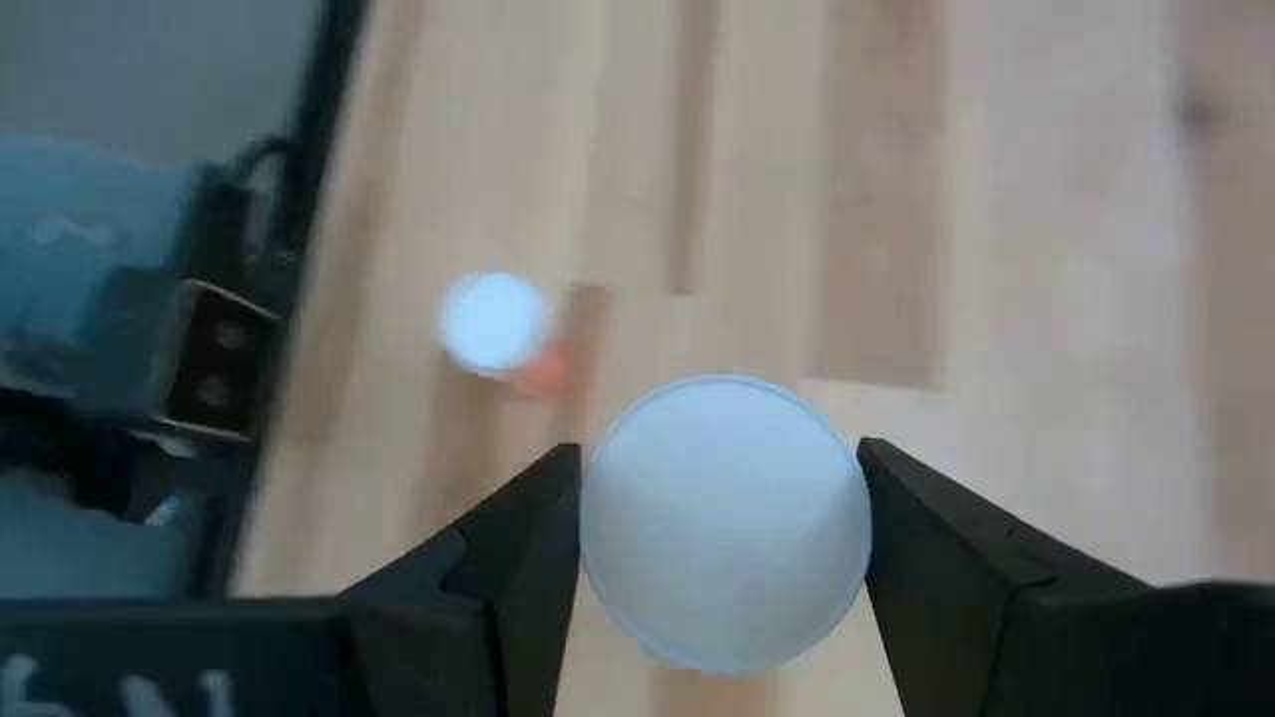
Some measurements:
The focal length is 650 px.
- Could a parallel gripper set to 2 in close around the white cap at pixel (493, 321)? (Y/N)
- Y.
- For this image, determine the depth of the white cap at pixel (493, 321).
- Approximately 7 in.
